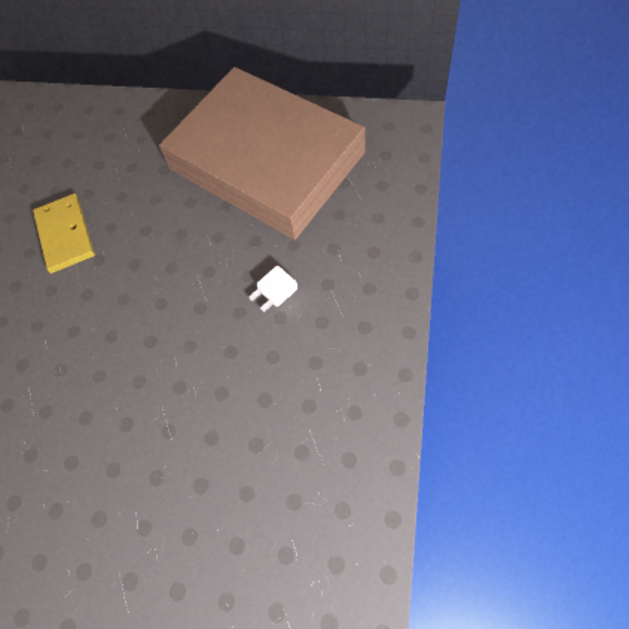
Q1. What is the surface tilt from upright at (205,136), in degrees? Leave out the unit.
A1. 90

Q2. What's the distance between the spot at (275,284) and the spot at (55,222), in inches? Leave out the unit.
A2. 13.4

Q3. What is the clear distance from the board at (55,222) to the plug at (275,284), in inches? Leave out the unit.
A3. 9.2

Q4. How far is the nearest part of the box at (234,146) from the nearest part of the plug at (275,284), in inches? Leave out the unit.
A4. 2.0

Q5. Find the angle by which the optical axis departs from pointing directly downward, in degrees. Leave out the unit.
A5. 24

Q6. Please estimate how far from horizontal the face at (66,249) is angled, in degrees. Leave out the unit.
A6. 0

